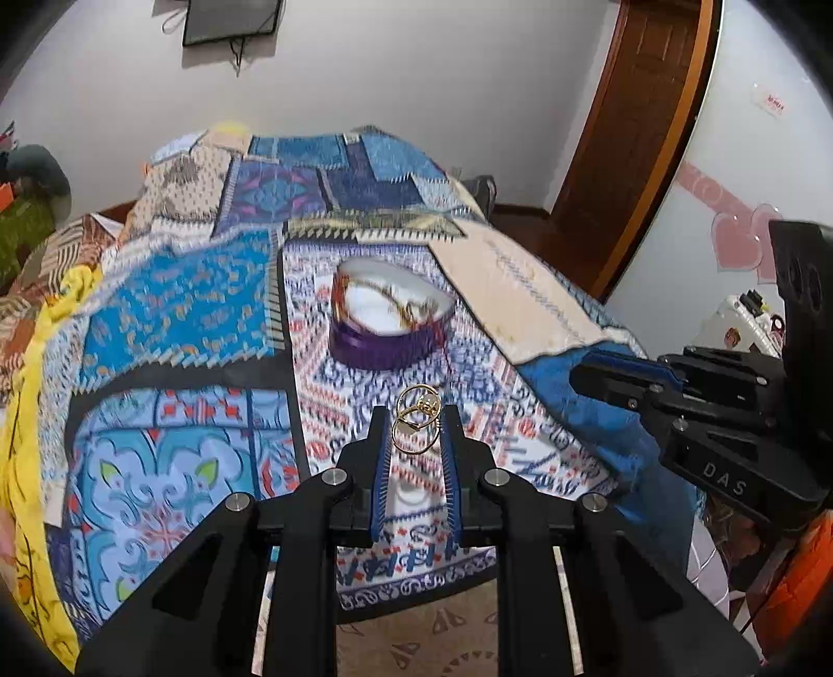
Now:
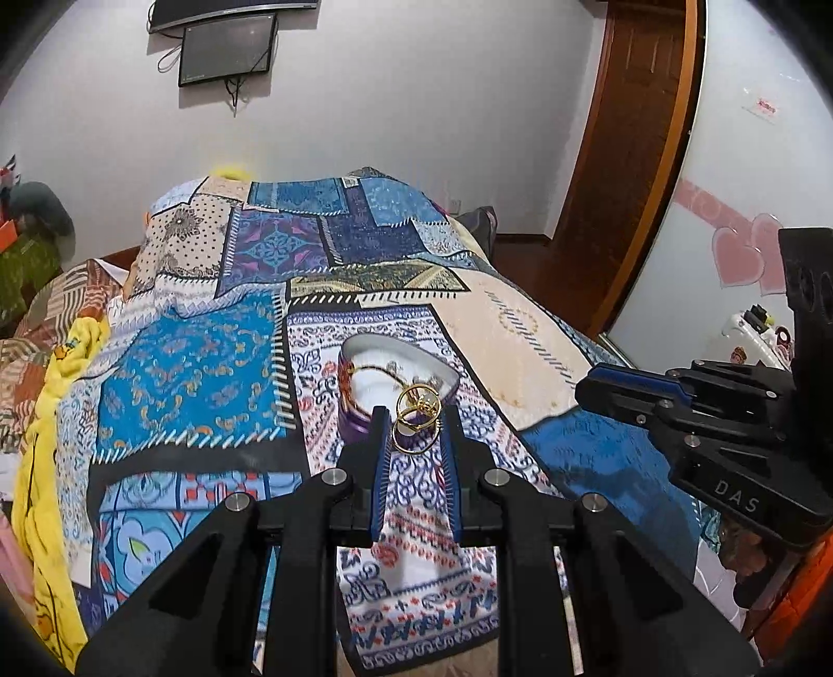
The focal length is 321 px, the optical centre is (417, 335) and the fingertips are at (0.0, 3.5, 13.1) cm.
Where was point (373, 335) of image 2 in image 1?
[369, 261]
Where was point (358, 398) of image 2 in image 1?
[352, 313]
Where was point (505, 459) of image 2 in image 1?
[501, 386]
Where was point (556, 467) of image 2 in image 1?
[554, 402]
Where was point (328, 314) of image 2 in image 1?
[325, 247]
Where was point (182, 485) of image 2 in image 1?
[161, 401]
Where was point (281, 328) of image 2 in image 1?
[277, 257]
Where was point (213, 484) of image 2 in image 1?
[193, 399]
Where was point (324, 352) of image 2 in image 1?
[319, 279]
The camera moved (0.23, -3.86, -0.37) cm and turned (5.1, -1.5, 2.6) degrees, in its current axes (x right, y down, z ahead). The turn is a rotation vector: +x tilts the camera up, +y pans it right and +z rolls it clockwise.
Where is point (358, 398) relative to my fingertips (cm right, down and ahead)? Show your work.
Match in image 1: (352, 313)
Lens distortion: small
Without the rotation = (352, 313) rotated by (-5.1, 1.5, -2.6) degrees = (361, 344)
Disparity in y = 344 - 398 = -54 px
Pixels from centre = 344 - 335 = 9 px
Depth = (focal length * move down - pixels from centre * move ahead) / disparity = (321 * (-3.86) - 9 * (-0.37)) / (-54) = (-1239.06 - (-3.33)) / (-54) = -1235.73 / (-54) = 22.9 cm
Right of the camera = (x - centre x) * depth / focal length = (358 - 417) * 22.9 / 321 = -4.2 cm
Down from the camera = (y - centre y) * depth / focal length = (398 - 335) * 22.9 / 321 = 4.5 cm
Offset = (right, down, depth) - fingertips = (-4.2, 4.5, 22.9) - (0.0, 3.5, 13.1) = (-4.2, 1.0, 9.8) cm
Between the fingers? no
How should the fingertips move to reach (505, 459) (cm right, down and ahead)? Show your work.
Match in image 1: (501, 386)
Lens distortion: too large to triangulate
Depth ≈ 22.3 cm
Right of the camera ≈ 6.7 cm
Down from the camera ≈ 9.3 cm
Offset = (right, down, depth) - fingertips = (6.7, 9.3, 22.3) - (0.0, 3.5, 13.1) = (6.7, 5.8, 9.2) cm
Between the fingers? no
